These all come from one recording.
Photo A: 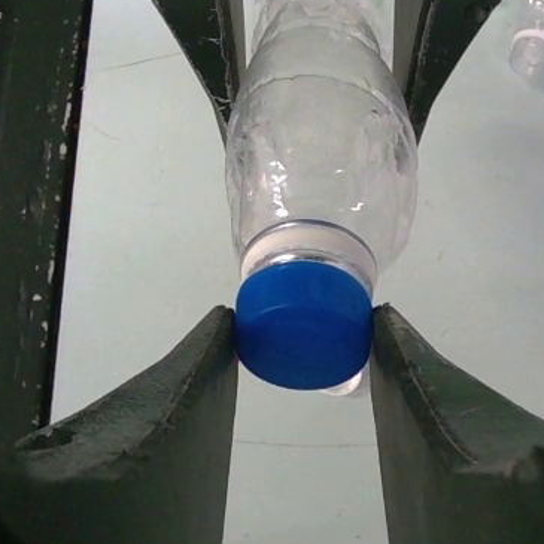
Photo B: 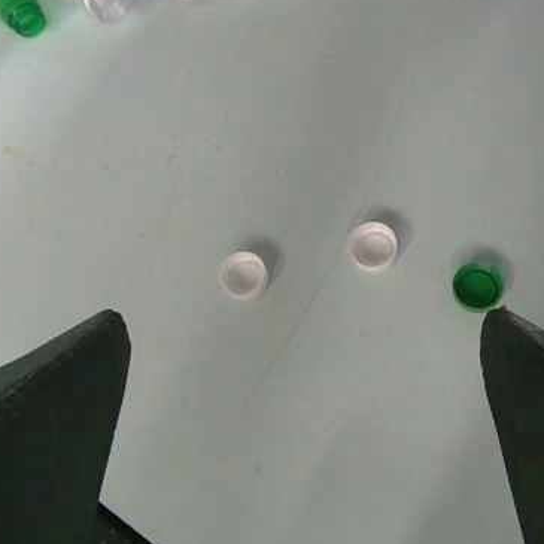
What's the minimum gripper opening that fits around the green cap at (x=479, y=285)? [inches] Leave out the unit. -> 1.2
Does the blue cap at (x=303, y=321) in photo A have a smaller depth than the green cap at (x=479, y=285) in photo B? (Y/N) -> Y
